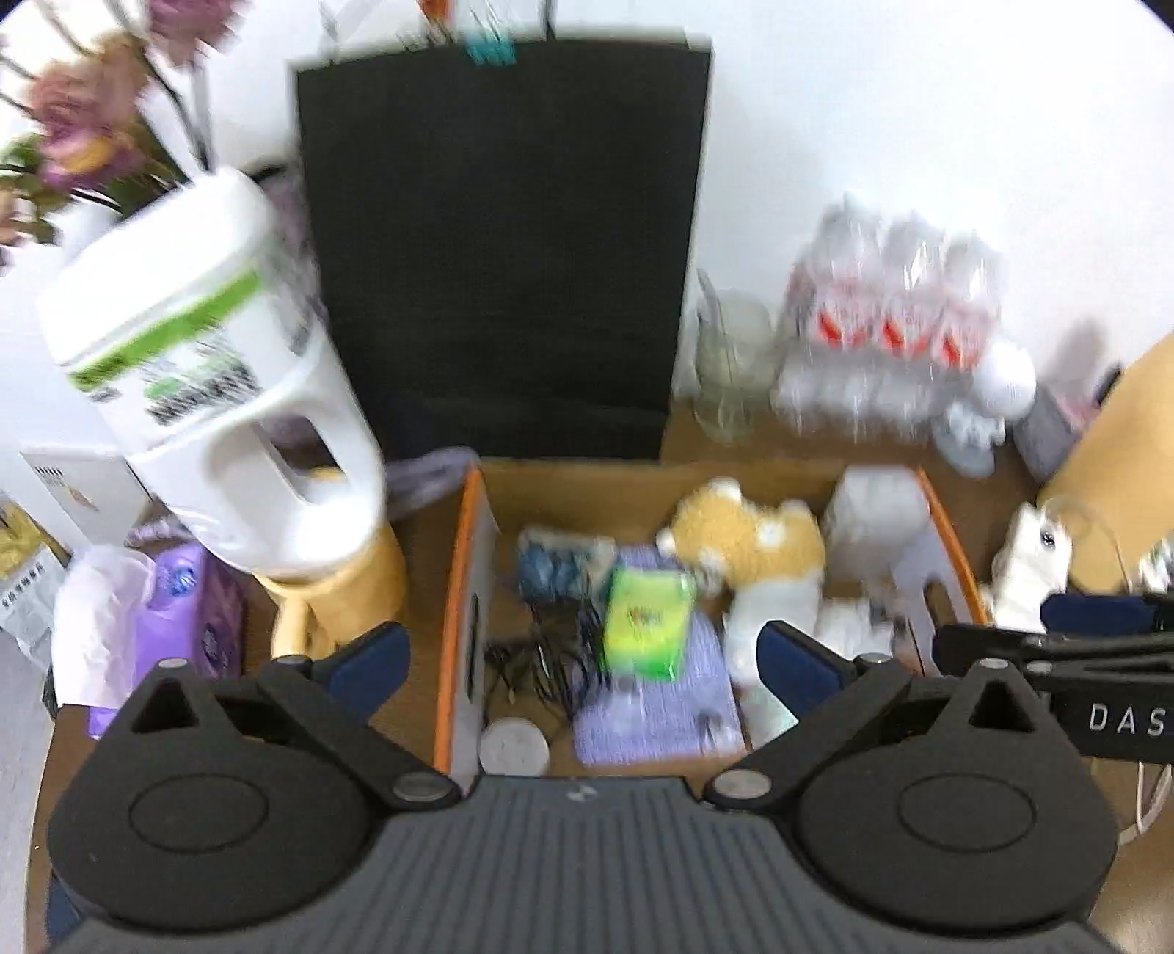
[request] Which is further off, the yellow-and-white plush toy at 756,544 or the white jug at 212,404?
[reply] yellow-and-white plush toy
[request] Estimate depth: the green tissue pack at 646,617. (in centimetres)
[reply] 32.1
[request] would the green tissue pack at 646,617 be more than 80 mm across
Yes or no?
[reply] no
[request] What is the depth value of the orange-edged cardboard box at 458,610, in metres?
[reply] 0.283
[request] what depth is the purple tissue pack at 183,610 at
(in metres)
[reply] 0.270
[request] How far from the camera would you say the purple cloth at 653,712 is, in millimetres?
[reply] 302
